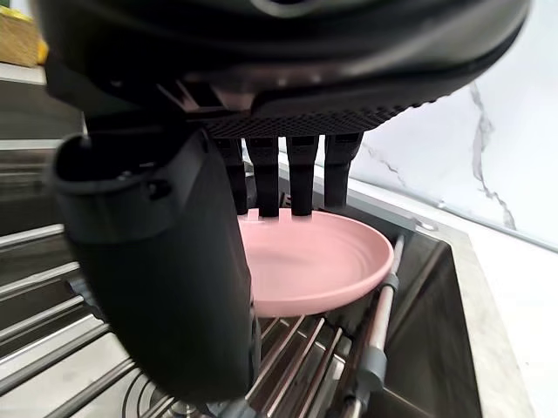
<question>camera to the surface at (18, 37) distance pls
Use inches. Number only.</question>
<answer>21.4</answer>
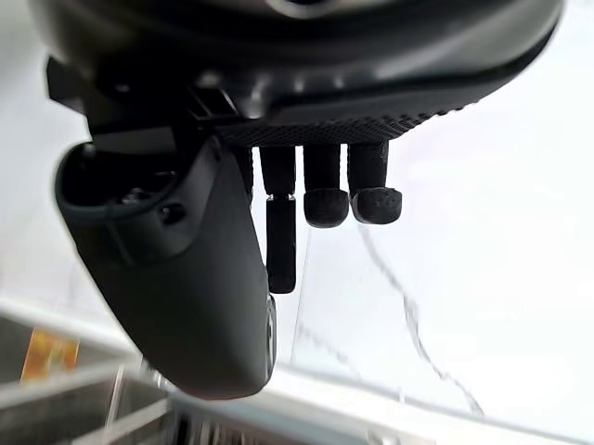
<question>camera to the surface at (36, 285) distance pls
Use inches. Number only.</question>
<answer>23.8</answer>
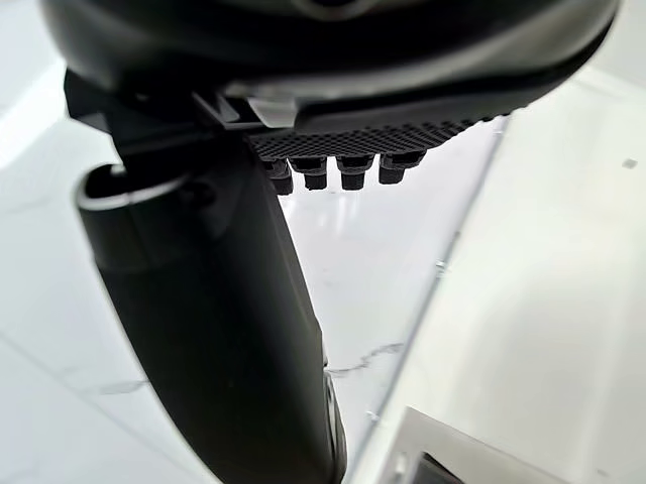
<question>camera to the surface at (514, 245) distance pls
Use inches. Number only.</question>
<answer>15.9</answer>
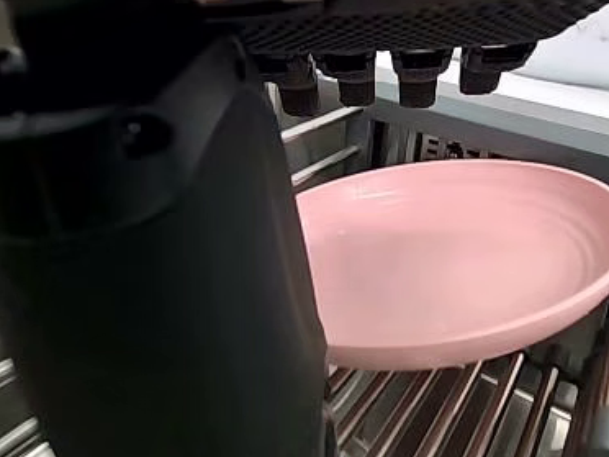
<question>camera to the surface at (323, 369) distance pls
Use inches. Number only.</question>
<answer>3.1</answer>
